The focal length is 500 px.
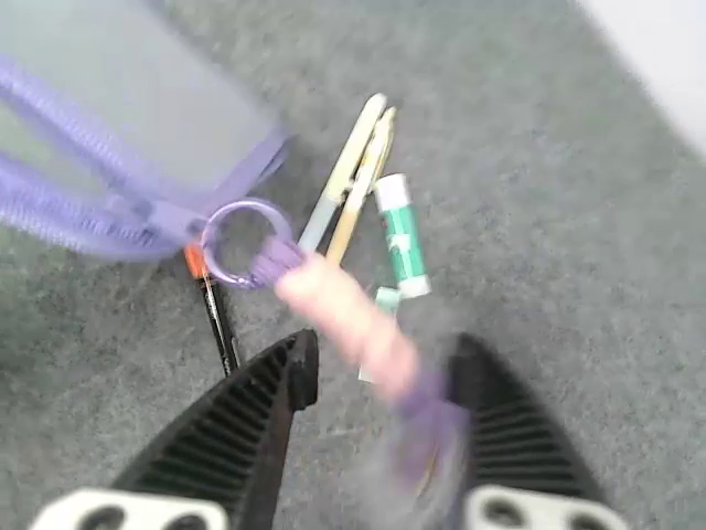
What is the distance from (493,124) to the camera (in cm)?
37.0

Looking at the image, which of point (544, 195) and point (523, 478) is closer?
point (523, 478)

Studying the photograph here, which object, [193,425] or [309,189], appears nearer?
[193,425]

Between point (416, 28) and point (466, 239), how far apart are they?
15.8cm

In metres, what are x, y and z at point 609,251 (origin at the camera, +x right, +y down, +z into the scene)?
(0.189, -0.011, 0.383)

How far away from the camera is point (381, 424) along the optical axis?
0.320 metres

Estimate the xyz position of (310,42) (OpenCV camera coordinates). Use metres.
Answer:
(-0.036, -0.153, 0.341)

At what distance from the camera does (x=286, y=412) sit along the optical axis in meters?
0.109

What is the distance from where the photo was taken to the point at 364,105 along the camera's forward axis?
0.346 meters

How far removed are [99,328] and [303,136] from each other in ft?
0.563

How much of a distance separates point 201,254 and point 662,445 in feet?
1.173

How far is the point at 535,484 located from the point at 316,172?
275 mm

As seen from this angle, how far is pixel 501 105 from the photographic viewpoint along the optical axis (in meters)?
0.374

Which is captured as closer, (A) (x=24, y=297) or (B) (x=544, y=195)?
(A) (x=24, y=297)

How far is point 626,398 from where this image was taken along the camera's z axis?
0.370 m

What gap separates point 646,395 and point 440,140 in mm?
245

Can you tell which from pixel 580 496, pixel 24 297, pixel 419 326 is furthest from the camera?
pixel 419 326

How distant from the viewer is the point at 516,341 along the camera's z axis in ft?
1.157

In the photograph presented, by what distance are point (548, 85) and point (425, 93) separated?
10.4 cm

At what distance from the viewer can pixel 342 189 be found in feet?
1.069

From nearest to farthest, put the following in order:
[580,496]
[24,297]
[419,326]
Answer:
1. [580,496]
2. [24,297]
3. [419,326]

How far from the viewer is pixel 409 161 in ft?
1.146

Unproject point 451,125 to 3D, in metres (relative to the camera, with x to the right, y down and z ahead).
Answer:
(0.064, -0.102, 0.361)
